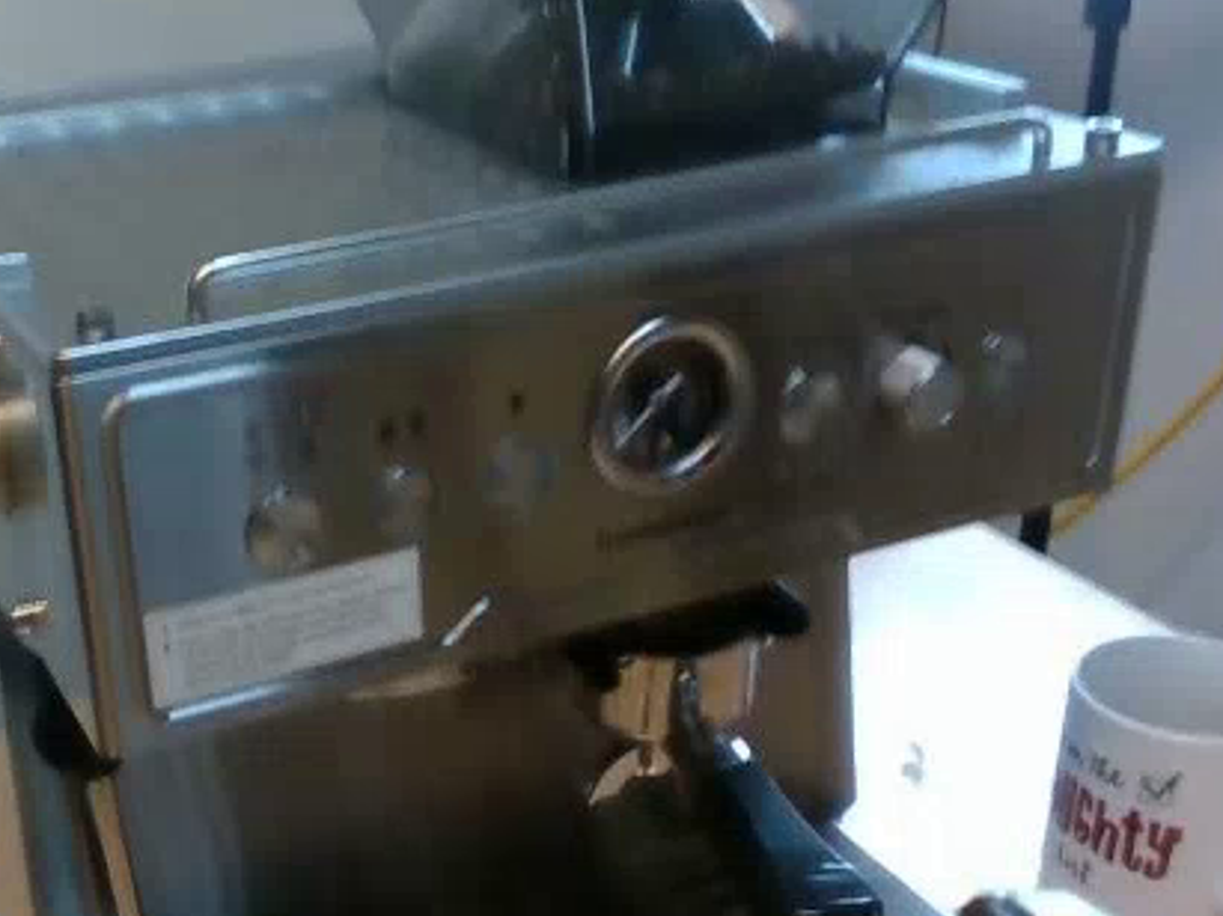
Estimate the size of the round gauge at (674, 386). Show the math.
Actual size ≈ 4.3 cm
Endpoints: (656, 492), (686, 322)
Size in the image = sqrt((686 - 656)^2 + (492 - 322)^2) = 173 px
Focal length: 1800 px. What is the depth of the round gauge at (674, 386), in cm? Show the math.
Depth = focal length * actual size / size in the image = 1800 * 4.3 / 173 = 44.7 cm
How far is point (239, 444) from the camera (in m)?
0.40
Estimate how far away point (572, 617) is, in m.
0.46
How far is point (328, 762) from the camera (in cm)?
58.0
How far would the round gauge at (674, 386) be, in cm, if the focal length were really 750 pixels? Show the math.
Depth = focal length * actual size / size in the image = 750 * 4.3 / 173 = 18.6 cm
